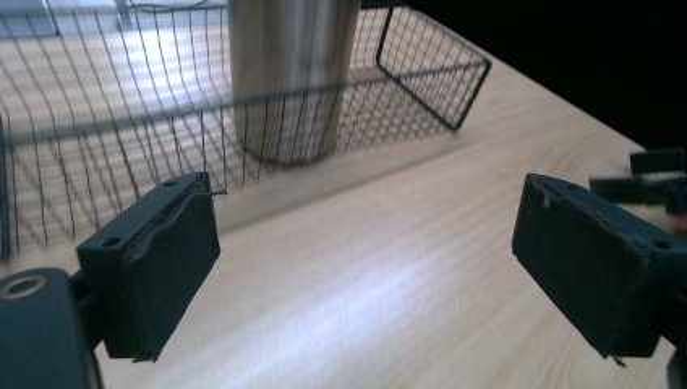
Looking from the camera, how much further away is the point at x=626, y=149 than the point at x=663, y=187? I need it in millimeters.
155
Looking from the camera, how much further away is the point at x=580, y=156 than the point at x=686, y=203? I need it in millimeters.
139
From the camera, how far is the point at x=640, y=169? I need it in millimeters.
352
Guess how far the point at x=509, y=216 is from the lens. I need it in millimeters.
312
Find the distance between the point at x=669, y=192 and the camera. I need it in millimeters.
261
